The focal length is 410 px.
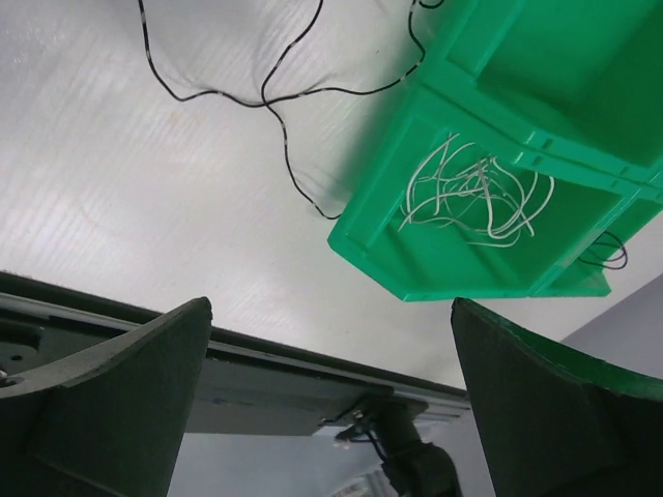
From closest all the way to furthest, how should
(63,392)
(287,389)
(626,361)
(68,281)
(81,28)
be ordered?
(63,392) → (81,28) → (68,281) → (287,389) → (626,361)

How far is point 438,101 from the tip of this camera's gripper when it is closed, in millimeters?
128

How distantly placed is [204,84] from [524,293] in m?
0.286

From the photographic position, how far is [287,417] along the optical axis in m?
0.531

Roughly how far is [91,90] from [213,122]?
0.057 meters

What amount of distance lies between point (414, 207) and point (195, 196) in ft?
0.514

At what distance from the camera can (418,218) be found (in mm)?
331

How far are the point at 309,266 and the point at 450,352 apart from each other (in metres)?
0.347

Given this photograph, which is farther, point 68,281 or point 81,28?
point 68,281

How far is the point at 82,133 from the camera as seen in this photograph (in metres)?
0.197

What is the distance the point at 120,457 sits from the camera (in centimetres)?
8.6

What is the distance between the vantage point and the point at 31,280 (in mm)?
248

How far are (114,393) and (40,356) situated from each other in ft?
0.870

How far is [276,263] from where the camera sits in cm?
31.7

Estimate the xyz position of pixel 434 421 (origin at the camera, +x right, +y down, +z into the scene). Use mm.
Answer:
(206, 341, 826)

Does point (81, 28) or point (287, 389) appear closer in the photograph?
point (81, 28)

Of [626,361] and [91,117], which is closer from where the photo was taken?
[91,117]

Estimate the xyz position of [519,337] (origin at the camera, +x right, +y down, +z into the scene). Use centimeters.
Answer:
(4.6, 2.0, 10.0)

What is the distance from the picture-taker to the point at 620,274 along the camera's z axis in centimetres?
62.0

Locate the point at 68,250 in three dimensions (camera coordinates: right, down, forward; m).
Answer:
(-0.158, -0.003, 0.241)

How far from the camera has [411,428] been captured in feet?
2.000

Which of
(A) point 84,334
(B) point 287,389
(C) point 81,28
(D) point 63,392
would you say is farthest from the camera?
(B) point 287,389

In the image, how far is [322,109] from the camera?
0.774ft

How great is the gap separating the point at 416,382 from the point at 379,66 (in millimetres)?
517

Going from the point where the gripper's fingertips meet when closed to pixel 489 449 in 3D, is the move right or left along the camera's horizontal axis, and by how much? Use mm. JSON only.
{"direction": "right", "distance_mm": 45}

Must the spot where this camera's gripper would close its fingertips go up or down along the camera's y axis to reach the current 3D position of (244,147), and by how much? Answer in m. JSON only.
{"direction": "up", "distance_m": 0.079}

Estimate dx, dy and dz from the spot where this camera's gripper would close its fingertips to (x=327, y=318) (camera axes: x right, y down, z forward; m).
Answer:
(-0.004, 0.046, 0.253)
